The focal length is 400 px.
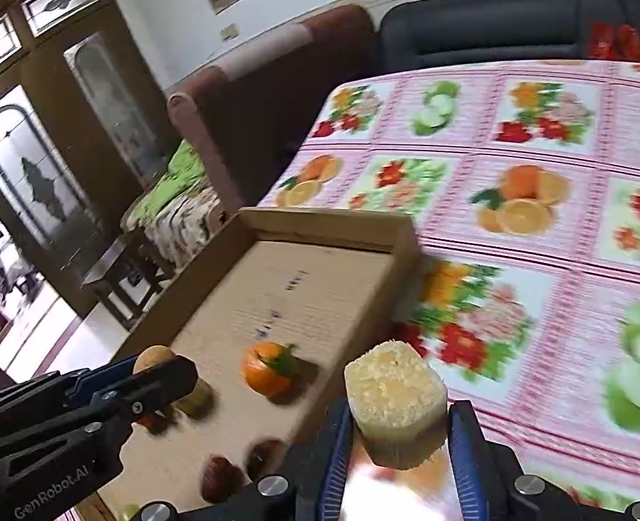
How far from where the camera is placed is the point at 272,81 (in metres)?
1.359

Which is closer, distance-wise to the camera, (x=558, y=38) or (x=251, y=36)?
(x=558, y=38)

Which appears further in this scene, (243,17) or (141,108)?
(141,108)

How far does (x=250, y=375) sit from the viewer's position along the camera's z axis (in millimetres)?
241

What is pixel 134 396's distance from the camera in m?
0.151

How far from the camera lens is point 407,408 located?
10.5cm

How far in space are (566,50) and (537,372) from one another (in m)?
1.293

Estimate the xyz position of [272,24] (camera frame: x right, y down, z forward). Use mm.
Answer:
(-336, -1374, 2029)

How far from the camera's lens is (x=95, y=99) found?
2.590 metres

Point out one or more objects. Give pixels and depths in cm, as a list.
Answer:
- tablecloth (613,278): 20.3 cm

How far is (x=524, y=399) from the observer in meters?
0.180

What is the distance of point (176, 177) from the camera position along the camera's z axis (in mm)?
2305

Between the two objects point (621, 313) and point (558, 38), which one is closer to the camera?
point (621, 313)

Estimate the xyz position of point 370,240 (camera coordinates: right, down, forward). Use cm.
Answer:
(4.0, -1.6, 31.3)

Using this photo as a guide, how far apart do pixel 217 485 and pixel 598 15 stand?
1439 millimetres

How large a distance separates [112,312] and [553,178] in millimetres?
2073

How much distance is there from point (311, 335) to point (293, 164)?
292 mm

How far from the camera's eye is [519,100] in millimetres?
352
